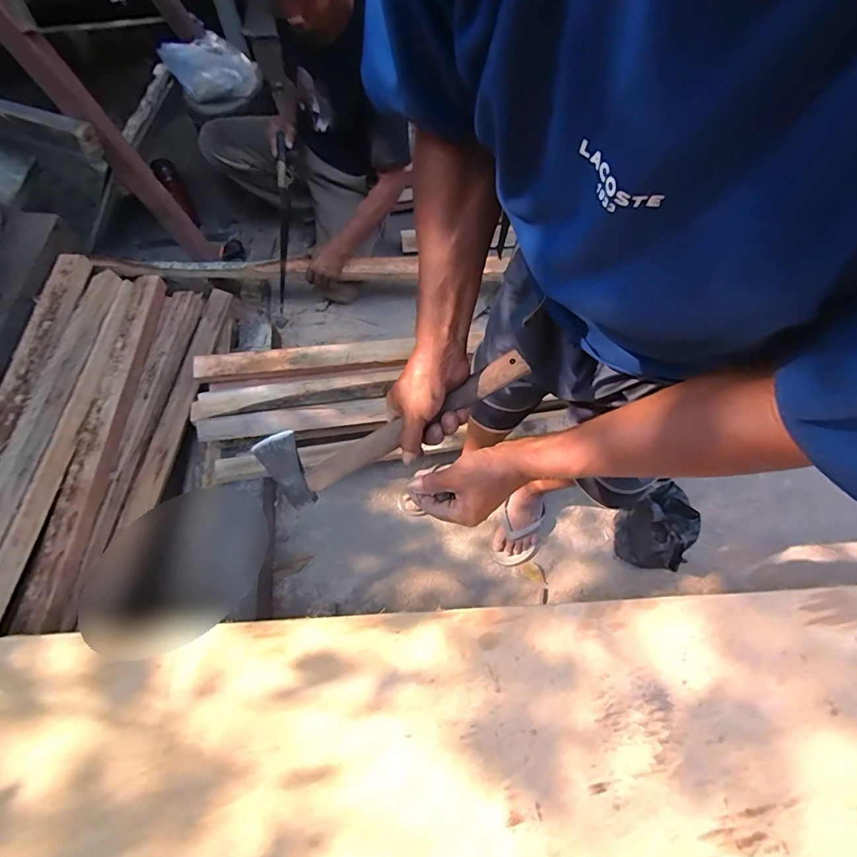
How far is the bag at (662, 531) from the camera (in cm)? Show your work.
Endpoints: (670, 480), (670, 571)
True span: about 22.8 cm
Span in the image = 571 - 480 = 91 px
Focal length: about 440 px
Depth = focal length * true span / span in the image = 440 * 22.8 / 91 = 110.2 cm
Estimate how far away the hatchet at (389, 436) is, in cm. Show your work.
Endpoints: (271, 479), (520, 355)
True span: about 33.1 cm
Span in the image = sqrt((520 - 271)^2 + (479 - 355)^2) = 278 px
Depth = focal length * true span / span in the image = 440 * 33.1 / 278 = 52.4 cm
